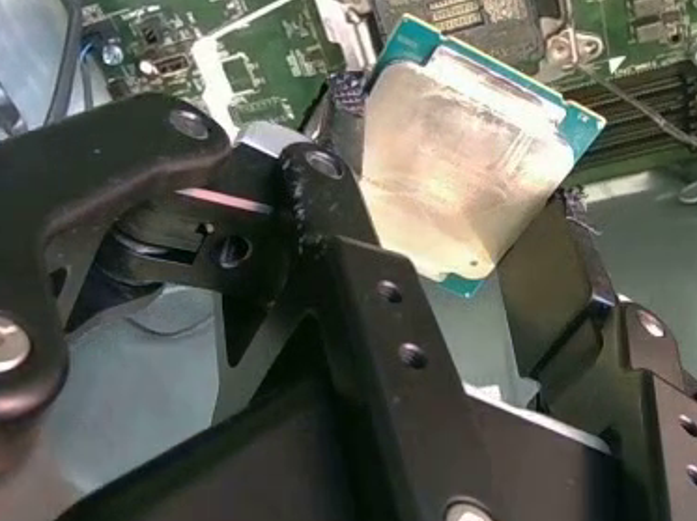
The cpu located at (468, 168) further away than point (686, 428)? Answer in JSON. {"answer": true}
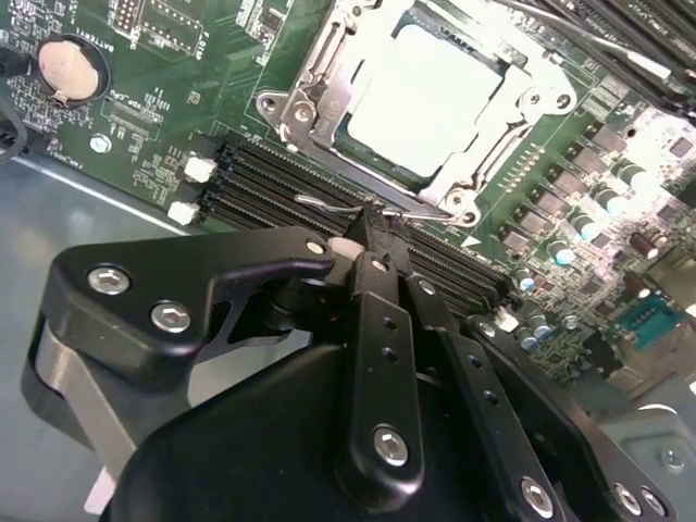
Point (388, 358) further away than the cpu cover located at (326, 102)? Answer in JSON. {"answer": false}
